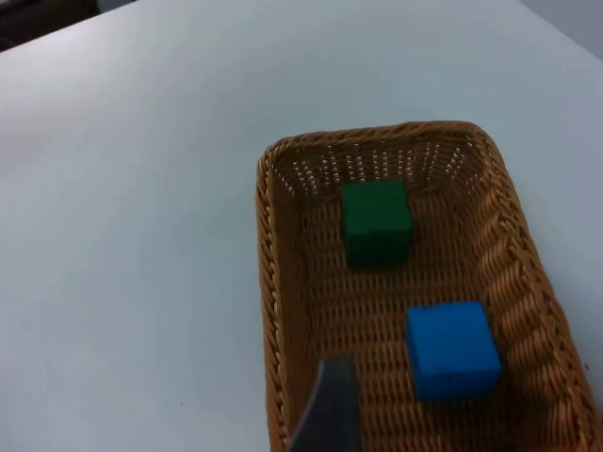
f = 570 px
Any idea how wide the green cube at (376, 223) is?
About 0.051 m.
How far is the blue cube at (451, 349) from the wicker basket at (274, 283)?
About 0.127 m.
